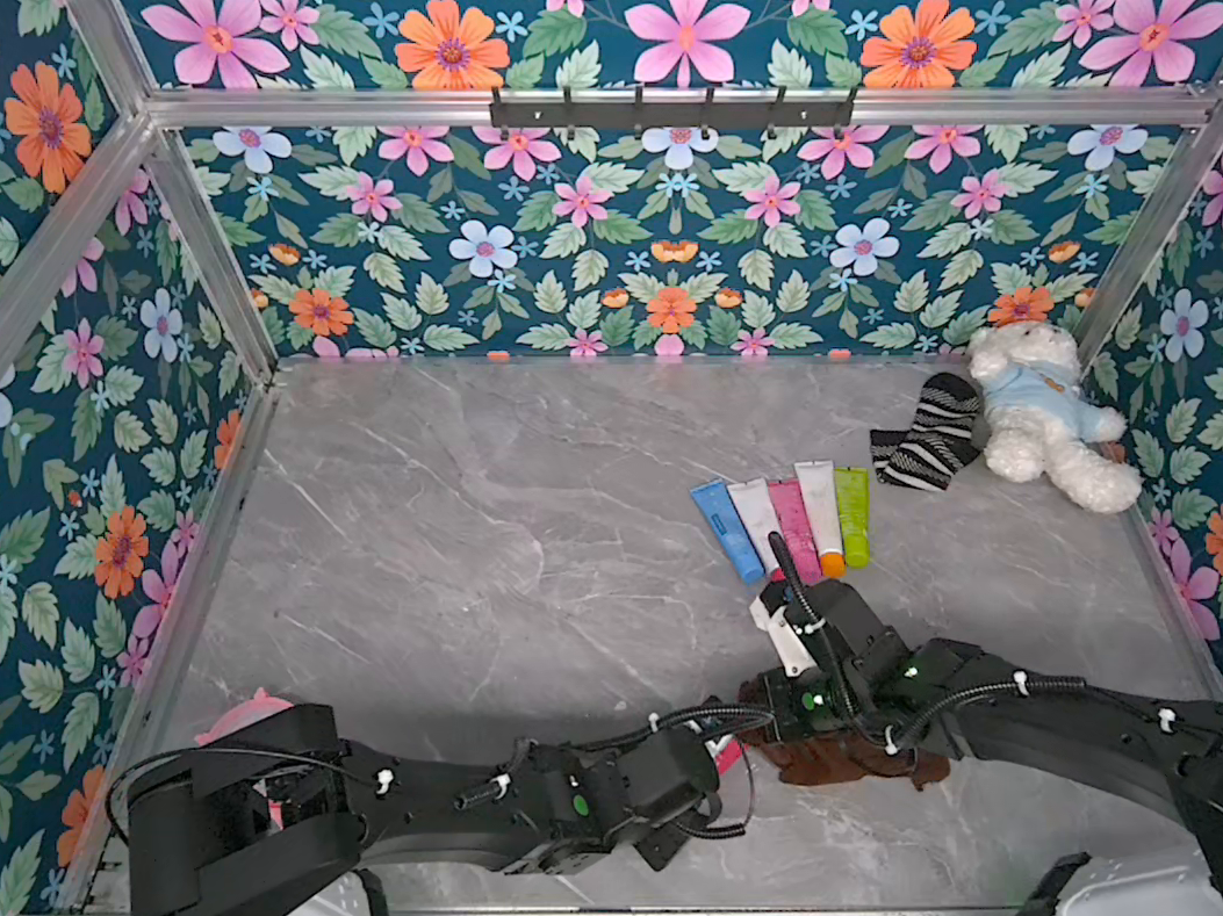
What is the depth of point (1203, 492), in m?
1.008
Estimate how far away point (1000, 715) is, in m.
0.570
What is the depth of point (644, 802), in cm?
65.2
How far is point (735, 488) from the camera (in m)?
1.077
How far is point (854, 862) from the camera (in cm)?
81.1
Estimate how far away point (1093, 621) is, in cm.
97.1
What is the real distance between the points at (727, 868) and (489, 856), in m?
0.334
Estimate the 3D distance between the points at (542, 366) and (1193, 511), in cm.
85.3
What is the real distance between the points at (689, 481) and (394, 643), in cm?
40.8
